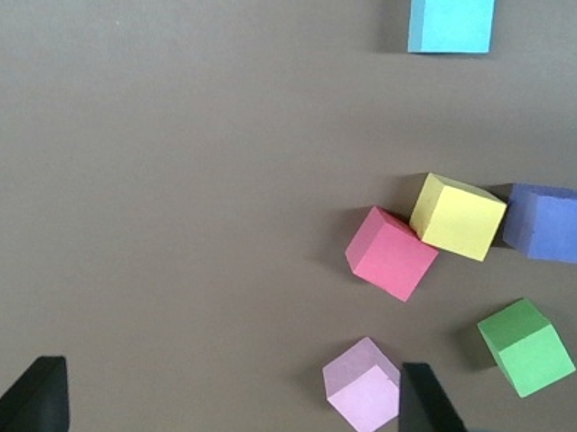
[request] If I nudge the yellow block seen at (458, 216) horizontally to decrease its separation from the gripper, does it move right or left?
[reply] left
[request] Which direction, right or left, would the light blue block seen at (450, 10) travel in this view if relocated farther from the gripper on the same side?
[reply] right
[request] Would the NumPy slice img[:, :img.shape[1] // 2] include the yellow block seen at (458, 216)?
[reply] no
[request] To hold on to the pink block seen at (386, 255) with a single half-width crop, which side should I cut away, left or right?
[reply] left
